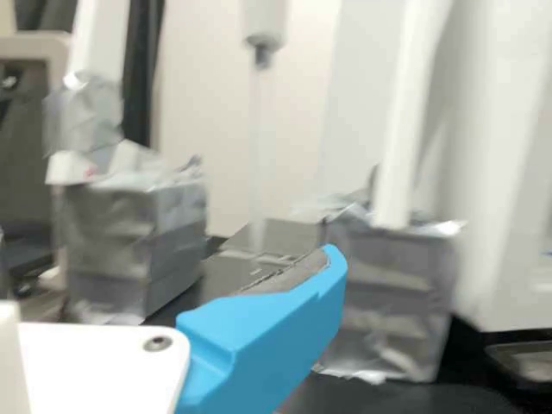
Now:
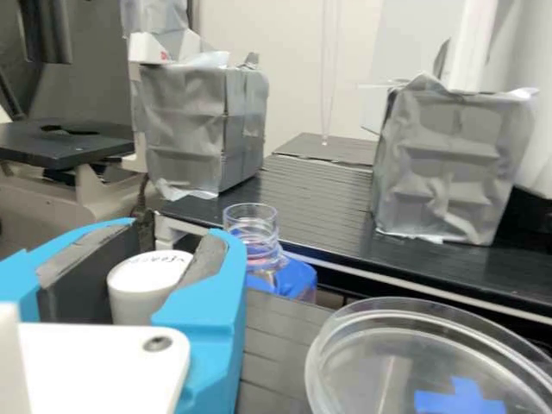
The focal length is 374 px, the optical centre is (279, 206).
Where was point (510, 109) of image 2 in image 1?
[436, 244]
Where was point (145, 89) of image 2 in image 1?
[67, 208]
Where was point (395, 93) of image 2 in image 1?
[326, 222]
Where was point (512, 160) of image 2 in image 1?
[445, 295]
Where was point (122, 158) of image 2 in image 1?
[42, 273]
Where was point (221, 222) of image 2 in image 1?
hidden
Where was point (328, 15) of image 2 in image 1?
[282, 102]
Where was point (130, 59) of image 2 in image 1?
[49, 182]
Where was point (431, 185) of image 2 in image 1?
[367, 318]
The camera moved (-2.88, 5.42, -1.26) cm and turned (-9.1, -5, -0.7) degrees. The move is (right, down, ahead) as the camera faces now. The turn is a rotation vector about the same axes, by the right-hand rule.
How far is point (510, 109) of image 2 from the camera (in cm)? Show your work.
Match in image 1: (436, 244)
Lens distortion: small
Without the rotation = (436, 244) rotated by (9.1, 5, 0.7) degrees = (475, 187)
Disparity in y = 187 - 109 = 78 px
Pixels from centre = 187 - 206 = -19 px
Depth = (focal length × move down - pixels from centre × move ahead) / disparity = (374 × 5.42 - (-19) × (-1.26)) / 78 = (2027.08 - 23.94) / 78 = 2003.14 / 78 = 25.7 cm
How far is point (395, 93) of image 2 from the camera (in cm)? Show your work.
Match in image 1: (326, 222)
Lens distortion: small
Without the rotation = (326, 222) rotated by (9.1, 5, 0.7) degrees = (360, 163)
Disparity in y = 163 - 93 = 70 px
Pixels from centre = 163 - 206 = -43 px
Depth = (focal length × move down - pixels from centre × move ahead) / disparity = (374 × 5.42 - (-43) × (-1.26)) / 70 = (2027.08 - 54.18) / 70 = 1972.9 / 70 = 28.2 cm
